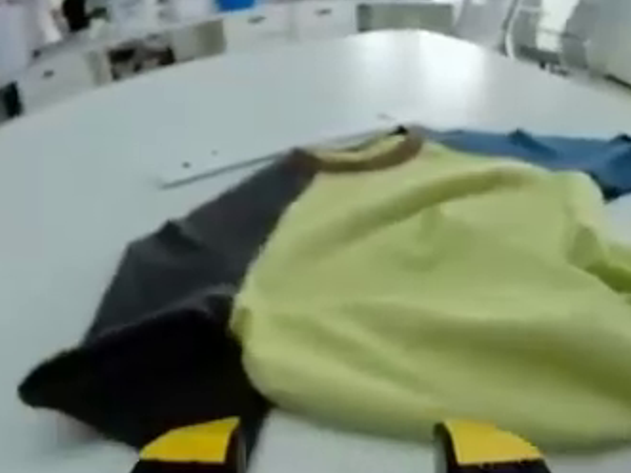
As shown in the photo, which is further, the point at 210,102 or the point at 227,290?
the point at 210,102

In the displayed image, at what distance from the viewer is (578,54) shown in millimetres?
2521

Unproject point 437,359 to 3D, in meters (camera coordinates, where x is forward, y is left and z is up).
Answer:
(0.189, -0.061, -0.061)

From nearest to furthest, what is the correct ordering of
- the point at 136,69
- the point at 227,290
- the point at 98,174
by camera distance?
the point at 227,290, the point at 98,174, the point at 136,69

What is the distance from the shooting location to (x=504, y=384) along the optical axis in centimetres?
17.3

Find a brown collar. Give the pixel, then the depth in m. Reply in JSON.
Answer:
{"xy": [361, 151], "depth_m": 0.375}

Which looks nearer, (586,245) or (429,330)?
(429,330)

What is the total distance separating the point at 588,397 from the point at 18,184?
599mm

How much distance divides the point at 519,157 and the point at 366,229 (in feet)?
0.669

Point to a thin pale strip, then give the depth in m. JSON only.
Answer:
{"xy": [267, 153], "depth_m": 0.390}

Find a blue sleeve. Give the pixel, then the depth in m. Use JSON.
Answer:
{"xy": [580, 161], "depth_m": 0.356}

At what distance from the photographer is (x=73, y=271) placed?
0.268 metres

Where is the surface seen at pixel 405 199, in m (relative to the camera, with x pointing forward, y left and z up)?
(0.300, -0.067, 0.028)

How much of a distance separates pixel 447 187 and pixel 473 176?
0.102 ft

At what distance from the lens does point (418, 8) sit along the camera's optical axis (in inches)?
97.91

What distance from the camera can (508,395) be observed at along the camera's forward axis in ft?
0.556

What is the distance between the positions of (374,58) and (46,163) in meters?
0.593

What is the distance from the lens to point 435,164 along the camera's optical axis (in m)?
0.348

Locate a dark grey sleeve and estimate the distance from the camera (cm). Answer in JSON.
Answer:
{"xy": [159, 319], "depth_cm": 18.0}

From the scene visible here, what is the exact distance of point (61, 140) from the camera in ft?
1.689

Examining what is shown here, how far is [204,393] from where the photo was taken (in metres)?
0.176
